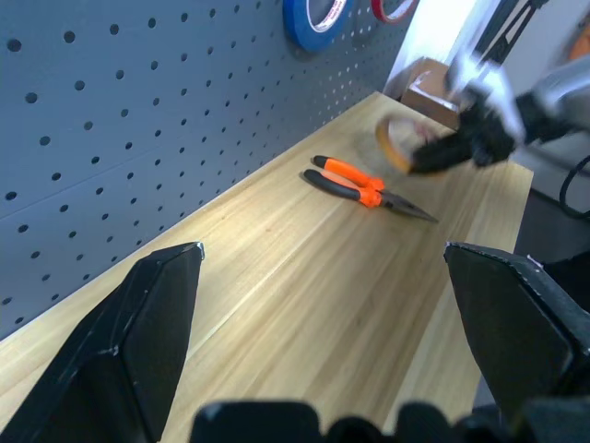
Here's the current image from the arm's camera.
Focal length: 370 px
1. How far away from the viewer does point x=220, y=89 sit?
Point x=220, y=89 sits about 0.28 m away.
2. How far away from the viewer does point x=324, y=275 sit?
Point x=324, y=275 sits about 0.33 m away.
3. How far away from the viewer does point x=323, y=283 sit?
Point x=323, y=283 sits about 0.33 m away.
4. How far away from the viewer does point x=476, y=103 sit?
Point x=476, y=103 sits about 0.34 m away.
5. How far away from the viewer does point x=412, y=235 sit?
Point x=412, y=235 sits about 0.40 m away.
6. How far away from the viewer does point x=216, y=390 sit?
Point x=216, y=390 sits about 0.25 m away.
